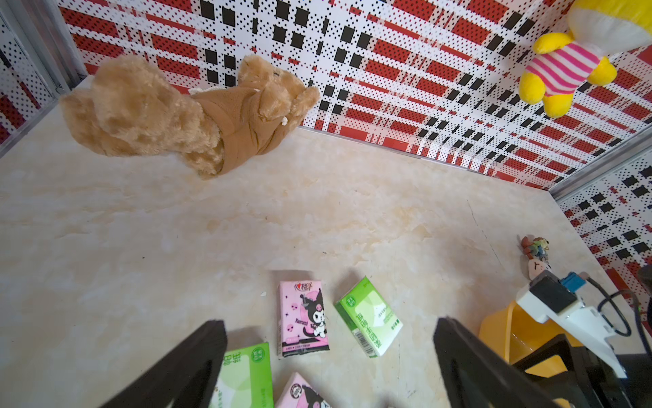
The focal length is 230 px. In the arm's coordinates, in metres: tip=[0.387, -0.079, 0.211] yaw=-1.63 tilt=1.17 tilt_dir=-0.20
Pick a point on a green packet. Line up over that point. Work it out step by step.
Green packet: at (374, 325)
Where the gripper would land: (273, 369)
Offset right in the image: about 0.114 m
Offset up in the image: about 0.044 m
Image right, in the arm's axes = (cos(yaw), sin(yaw)) = (cos(-1.63), sin(-1.63)) = (-0.059, -0.998)
Image up, in the arm's axes = (-sin(yaw), cos(yaw)) = (0.998, -0.059)
Move = offset right * image right + offset up * image up = 0.114 * (-0.059, -0.998) + 0.044 * (0.998, -0.059) = (0.037, -0.116) m
Goal = tip + move = (0.387, -0.079) + (0.037, -0.116) = (0.424, -0.195) m
Distance to move = sqrt(0.037^2 + (-0.116)^2) = 0.122 m
Lined up to begin with (within 0.02 m)? 0.122 >= 0.02, so no
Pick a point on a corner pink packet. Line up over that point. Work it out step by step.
Corner pink packet: at (302, 323)
Where the gripper would land: (273, 369)
Offset right in the image: about 0.025 m
Offset up in the image: about 0.040 m
Image right, in the arm's axes = (cos(yaw), sin(yaw)) = (cos(-1.63), sin(-1.63)) = (-0.059, -0.998)
Image up, in the arm's axes = (-sin(yaw), cos(yaw)) = (0.998, -0.059)
Move = offset right * image right + offset up * image up = 0.025 * (-0.059, -0.998) + 0.040 * (0.998, -0.059) = (0.038, -0.027) m
Goal = tip + move = (0.387, -0.079) + (0.038, -0.027) = (0.425, -0.106) m
Distance to move = sqrt(0.038^2 + (-0.027)^2) = 0.047 m
Lined up to begin with (within 0.02 m)? 0.047 >= 0.02, so no
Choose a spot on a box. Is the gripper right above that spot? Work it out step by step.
Box: at (304, 391)
Where the gripper would land: (273, 369)
Offset right in the image: about 0.032 m
Offset up in the image: about -0.016 m
Image right, in the arm's axes = (cos(yaw), sin(yaw)) = (cos(-1.63), sin(-1.63)) = (-0.059, -0.998)
Image up, in the arm's axes = (-sin(yaw), cos(yaw)) = (0.998, -0.059)
Move = offset right * image right + offset up * image up = 0.032 * (-0.059, -0.998) + (-0.016) * (0.998, -0.059) = (-0.018, -0.031) m
Goal = tip + move = (0.387, -0.079) + (-0.018, -0.031) = (0.369, -0.110) m
Distance to move = sqrt((-0.018)^2 + (-0.031)^2) = 0.036 m
Lined up (within 0.02 m)? 0.036 >= 0.02, so no
